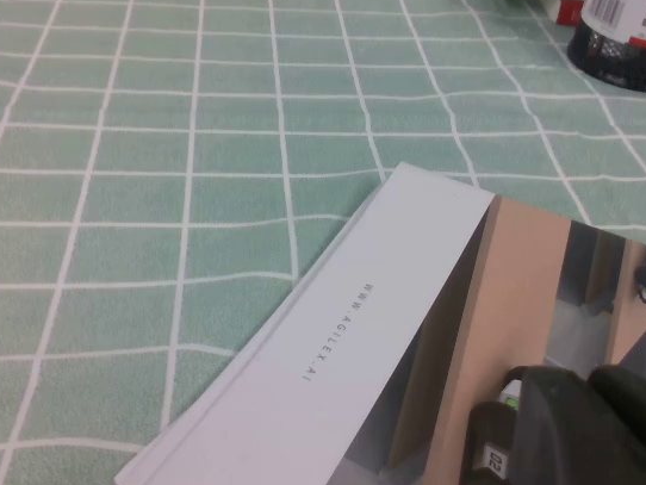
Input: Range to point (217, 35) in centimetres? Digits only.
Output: 49.4
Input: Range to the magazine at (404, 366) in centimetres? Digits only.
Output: 27.2
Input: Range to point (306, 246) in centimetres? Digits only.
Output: 32.7
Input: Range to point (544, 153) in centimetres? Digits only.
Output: 40.7
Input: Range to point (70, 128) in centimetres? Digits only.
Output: 39.0
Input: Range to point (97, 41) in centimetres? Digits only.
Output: 47.2
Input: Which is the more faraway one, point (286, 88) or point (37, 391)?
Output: point (286, 88)
